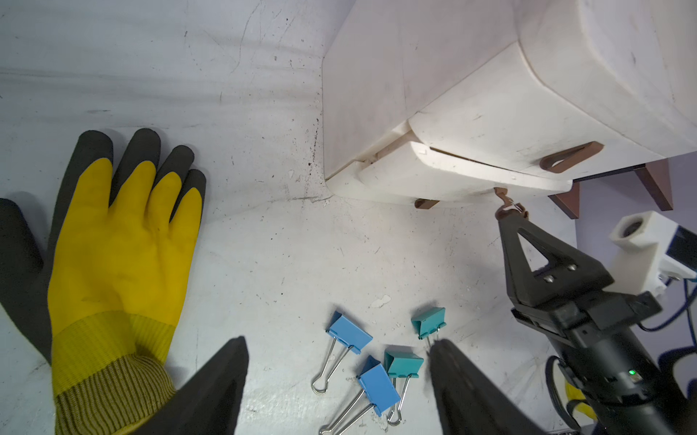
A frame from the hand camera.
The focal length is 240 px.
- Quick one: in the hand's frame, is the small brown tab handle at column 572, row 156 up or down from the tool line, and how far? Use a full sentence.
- The gripper's vertical error to the small brown tab handle at column 572, row 156, expressed in its own frame, is 3.9cm up.
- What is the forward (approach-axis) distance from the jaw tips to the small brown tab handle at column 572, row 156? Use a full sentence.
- The forward offset of the small brown tab handle at column 572, row 156 from the gripper's fingertips along the gripper's pointing direction is 13.0cm.
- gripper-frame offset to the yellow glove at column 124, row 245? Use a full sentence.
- The TCP reaches the yellow glove at column 124, row 245 after a tool-frame translation of 17.6cm to the left, 2.2cm down and 10.2cm forward.
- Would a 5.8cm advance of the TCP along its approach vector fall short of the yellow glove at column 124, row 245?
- Yep.
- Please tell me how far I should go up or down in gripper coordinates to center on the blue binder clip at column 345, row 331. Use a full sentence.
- The up/down move of the end effector in its own frame that lines it up with the blue binder clip at column 345, row 331 is 15.4cm down.
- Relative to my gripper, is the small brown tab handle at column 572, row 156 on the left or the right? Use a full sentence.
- With the gripper as reference, the small brown tab handle at column 572, row 156 sits to the right.
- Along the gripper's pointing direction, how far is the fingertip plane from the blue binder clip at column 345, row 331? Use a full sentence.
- The blue binder clip at column 345, row 331 lies ahead of the gripper tips, along the gripper axis, by 13.4cm.
